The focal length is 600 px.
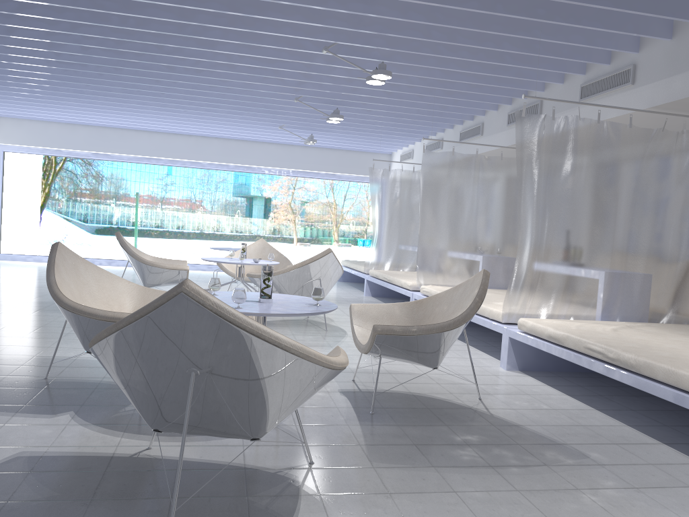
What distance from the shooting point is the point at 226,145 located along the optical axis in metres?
10.9

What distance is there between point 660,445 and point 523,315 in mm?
1545

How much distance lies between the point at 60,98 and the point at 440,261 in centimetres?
580

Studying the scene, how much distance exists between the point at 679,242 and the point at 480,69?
7.47 feet

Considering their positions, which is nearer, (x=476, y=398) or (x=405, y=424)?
(x=405, y=424)

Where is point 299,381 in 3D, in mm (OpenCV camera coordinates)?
(-144, 389, 1892)

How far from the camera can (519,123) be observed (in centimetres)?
428

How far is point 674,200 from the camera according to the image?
454 centimetres

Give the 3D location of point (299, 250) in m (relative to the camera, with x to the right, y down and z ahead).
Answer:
(-0.98, -0.17, 13.06)

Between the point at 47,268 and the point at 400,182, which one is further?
the point at 400,182

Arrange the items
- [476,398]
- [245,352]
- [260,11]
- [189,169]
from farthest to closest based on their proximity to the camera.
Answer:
1. [189,169]
2. [260,11]
3. [476,398]
4. [245,352]

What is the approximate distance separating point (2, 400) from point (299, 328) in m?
2.92

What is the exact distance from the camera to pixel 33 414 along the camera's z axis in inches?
106

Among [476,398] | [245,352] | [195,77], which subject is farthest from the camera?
[195,77]

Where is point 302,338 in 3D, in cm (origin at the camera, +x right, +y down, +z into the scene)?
(-35, 67, 501)

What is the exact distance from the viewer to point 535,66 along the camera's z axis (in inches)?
205

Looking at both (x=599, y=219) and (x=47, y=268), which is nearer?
(x=47, y=268)

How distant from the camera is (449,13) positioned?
4317 mm

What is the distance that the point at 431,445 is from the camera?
8.67 ft

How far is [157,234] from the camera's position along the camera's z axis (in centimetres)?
1246

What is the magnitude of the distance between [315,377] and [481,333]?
4266 mm

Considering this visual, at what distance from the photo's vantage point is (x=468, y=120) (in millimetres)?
7705

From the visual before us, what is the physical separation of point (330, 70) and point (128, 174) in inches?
302
